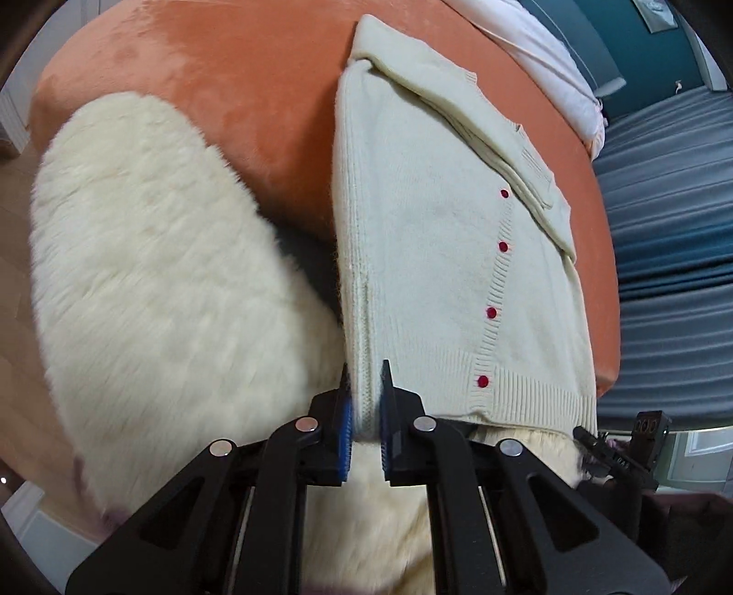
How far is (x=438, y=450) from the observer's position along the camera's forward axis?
0.07 m

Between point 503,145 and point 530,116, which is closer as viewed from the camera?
point 503,145

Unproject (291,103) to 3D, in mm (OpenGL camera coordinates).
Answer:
(-65, 175, -200)

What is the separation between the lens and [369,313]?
0.391 feet

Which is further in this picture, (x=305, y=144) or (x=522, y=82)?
(x=522, y=82)

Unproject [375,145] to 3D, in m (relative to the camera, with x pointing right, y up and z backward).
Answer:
(0.009, 0.139, -0.227)

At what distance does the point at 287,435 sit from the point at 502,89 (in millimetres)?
801

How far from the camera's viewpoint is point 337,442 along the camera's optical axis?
0.07 meters

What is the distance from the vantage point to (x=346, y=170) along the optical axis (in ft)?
0.50

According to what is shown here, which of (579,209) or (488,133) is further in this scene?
(579,209)

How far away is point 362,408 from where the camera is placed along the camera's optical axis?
104 millimetres

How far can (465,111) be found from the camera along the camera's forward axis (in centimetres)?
28.7

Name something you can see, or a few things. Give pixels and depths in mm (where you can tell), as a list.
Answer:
- cream cardigan [426, 256]: 243 mm
- fluffy white cushion [161, 284]
- orange blanket [238, 69]

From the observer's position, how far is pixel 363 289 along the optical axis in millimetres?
123

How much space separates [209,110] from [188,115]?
0.02 metres

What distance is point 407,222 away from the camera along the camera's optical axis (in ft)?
0.79

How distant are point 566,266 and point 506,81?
0.59m

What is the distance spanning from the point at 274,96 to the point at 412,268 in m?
0.20
